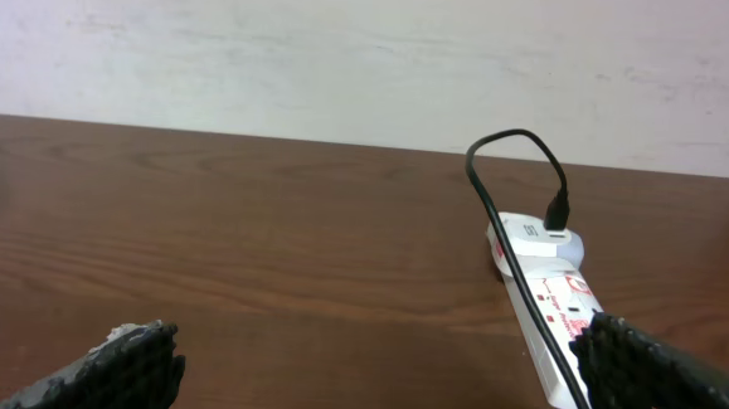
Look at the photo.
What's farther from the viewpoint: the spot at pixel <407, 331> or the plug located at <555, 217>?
plug located at <555, 217>
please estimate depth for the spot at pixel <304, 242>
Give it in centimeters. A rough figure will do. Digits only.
40
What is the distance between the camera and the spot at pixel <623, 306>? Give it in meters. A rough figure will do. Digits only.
0.35
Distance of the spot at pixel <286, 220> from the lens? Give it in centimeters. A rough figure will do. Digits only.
44
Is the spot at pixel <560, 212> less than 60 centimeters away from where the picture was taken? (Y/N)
Y.
